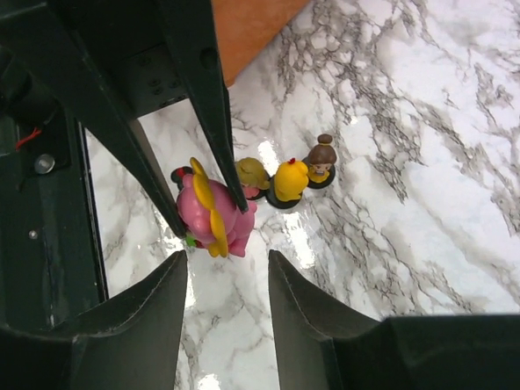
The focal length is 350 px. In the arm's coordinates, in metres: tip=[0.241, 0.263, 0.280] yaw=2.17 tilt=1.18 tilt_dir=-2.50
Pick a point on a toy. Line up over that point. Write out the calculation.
Toy: pixel (253, 176)
Where the gripper would land: (260, 298)
Gap right in the picture: about -0.001 m
Gap up in the picture: about 0.129 m
Picture right, in the arm's axes = (cos(yaw), sin(yaw)) = (cos(2.17), sin(2.17)) = (-0.564, 0.826)
Picture up, in the arm's axes = (-sin(yaw), cos(yaw)) = (-0.826, -0.564)
Move = gap right * picture right + gap up * picture up = -0.001 * (-0.564, 0.826) + 0.129 * (-0.826, -0.564) = (-0.106, -0.074) m
New position = tip + move = (0.241, 0.263) + (-0.106, -0.074) = (0.135, 0.189) m
Length of the move = sqrt((-0.106)^2 + (-0.074)^2) = 0.129 m
Lined up before the move (within 0.02 m)? 0.129 >= 0.02, so no
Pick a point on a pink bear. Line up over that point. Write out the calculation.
Pink bear: pixel (240, 224)
Where the gripper would land: (260, 298)
Gap right in the picture: about 0.001 m
Gap up in the picture: about 0.027 m
Picture right, in the arm's axes = (cos(yaw), sin(yaw)) = (cos(2.17), sin(2.17)) = (-0.564, 0.826)
Picture up, in the arm's axes = (-sin(yaw), cos(yaw)) = (-0.826, -0.564)
Move = gap right * picture right + gap up * picture up = 0.001 * (-0.564, 0.826) + 0.027 * (-0.826, -0.564) = (-0.023, -0.014) m
New position = tip + move = (0.241, 0.263) + (-0.023, -0.014) = (0.218, 0.249) m
Length of the move = sqrt((-0.023)^2 + (-0.014)^2) = 0.027 m
Lined up before the move (within 0.02 m)? 0.027 >= 0.02, so no
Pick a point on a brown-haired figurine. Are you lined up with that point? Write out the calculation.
Brown-haired figurine: pixel (321, 158)
Where the gripper would land: (260, 298)
Gap right in the picture: about 0.075 m
Gap up in the picture: about 0.145 m
Picture right, in the arm's axes = (cos(yaw), sin(yaw)) = (cos(2.17), sin(2.17)) = (-0.564, 0.826)
Picture up, in the arm's axes = (-sin(yaw), cos(yaw)) = (-0.826, -0.564)
Move = gap right * picture right + gap up * picture up = 0.075 * (-0.564, 0.826) + 0.145 * (-0.826, -0.564) = (-0.162, -0.020) m
New position = tip + move = (0.241, 0.263) + (-0.162, -0.020) = (0.079, 0.243) m
Length of the move = sqrt((-0.162)^2 + (-0.020)^2) = 0.163 m
Lined up (within 0.02 m)? 0.163 >= 0.02, so no
